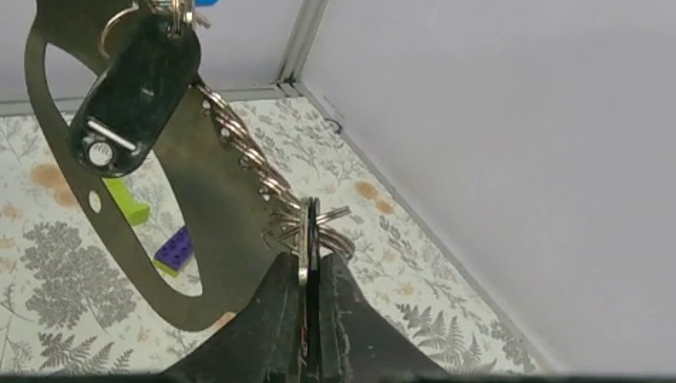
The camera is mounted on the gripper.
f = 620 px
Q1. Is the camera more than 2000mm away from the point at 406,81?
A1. no

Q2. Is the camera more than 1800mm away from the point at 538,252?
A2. no

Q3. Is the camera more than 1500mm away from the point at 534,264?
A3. no

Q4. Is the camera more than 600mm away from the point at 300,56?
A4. yes

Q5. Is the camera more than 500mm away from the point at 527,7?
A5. yes

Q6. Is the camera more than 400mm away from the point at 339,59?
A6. yes

